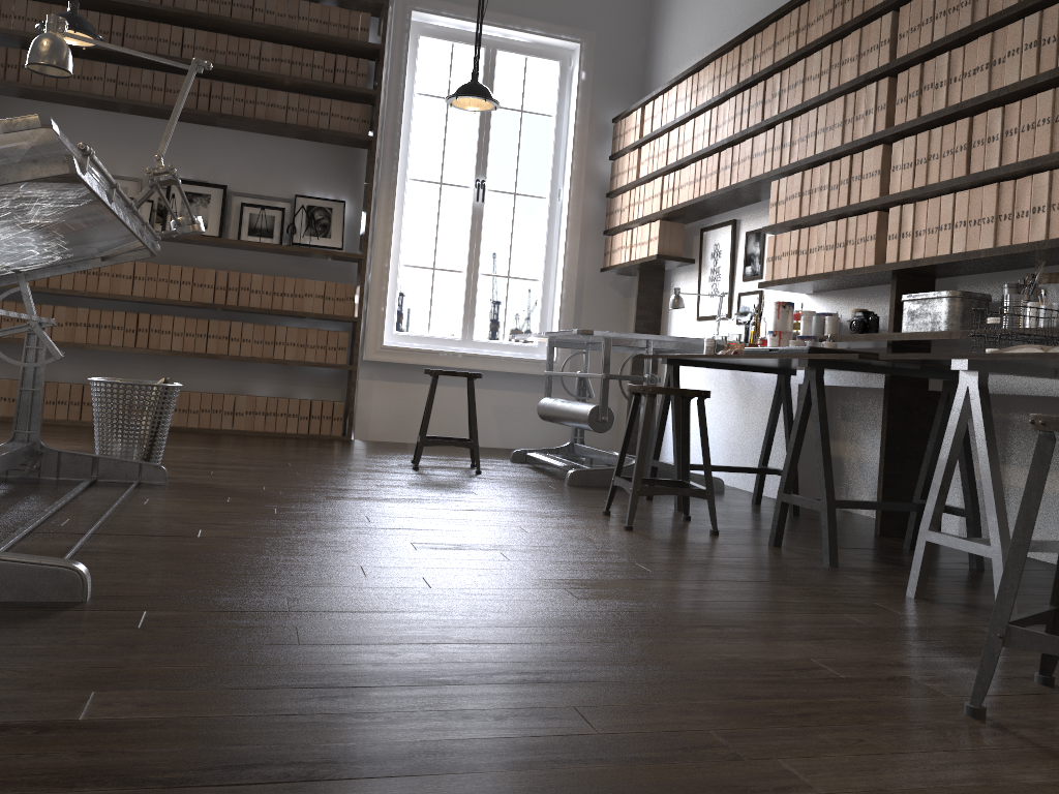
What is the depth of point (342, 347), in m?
6.23
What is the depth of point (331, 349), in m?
6.21
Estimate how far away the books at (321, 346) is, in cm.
622.8
